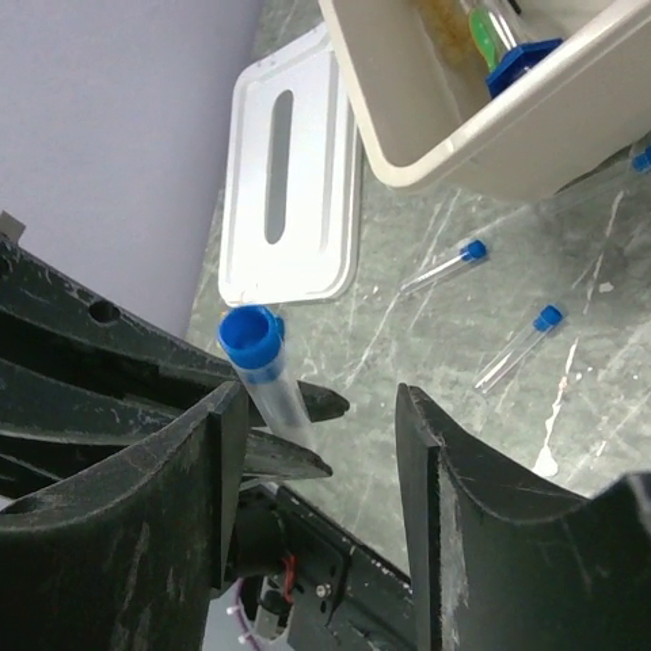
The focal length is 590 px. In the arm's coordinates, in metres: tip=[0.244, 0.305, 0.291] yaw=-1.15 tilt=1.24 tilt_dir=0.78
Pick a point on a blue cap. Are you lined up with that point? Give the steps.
Blue cap: at (251, 328)
Spot straight below the gripper: (321, 396)
Error right in the image ≈ 0.006 m (measured in the arm's xy plane; from this camera angle, the point appears left of the landing spot)
Error up in the image ≈ 0.013 m
Image right, in the arm's axes = (cos(yaw), sin(yaw)) = (cos(-1.15), sin(-1.15)) = (0.408, -0.913)
Image up, in the arm's axes = (-sin(yaw), cos(yaw)) = (0.913, 0.408)
Move = error right × image right + error up × image up = 0.006 × (0.408, -0.913) + 0.013 × (0.913, 0.408) = (0.014, 0.000) m
New position = tip + move = (0.244, 0.305) + (0.014, 0.000) = (0.258, 0.305) m
Length of the move = √(0.014² + 0.000²) = 0.014 m
Lined up (within 0.02 m)? 0.014 < 0.02, so yes
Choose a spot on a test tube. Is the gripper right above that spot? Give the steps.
Test tube: at (511, 356)
Spot straight below the gripper: (321, 396)
Error right in the image ≈ -0.107 m (measured in the arm's xy plane; from this camera angle, the point appears right of the landing spot)
Error up in the image ≈ 0.052 m
Image right, in the arm's axes = (cos(yaw), sin(yaw)) = (cos(-1.15), sin(-1.15)) = (0.408, -0.913)
Image up, in the arm's axes = (-sin(yaw), cos(yaw)) = (0.913, 0.408)
Move = error right × image right + error up × image up = -0.107 × (0.408, -0.913) + 0.052 × (0.913, 0.408) = (0.004, 0.119) m
New position = tip + move = (0.244, 0.305) + (0.004, 0.119) = (0.248, 0.424) m
Length of the move = √(0.004² + 0.119²) = 0.119 m
Lined up (within 0.02 m)? 0.119 ≥ 0.02, so no
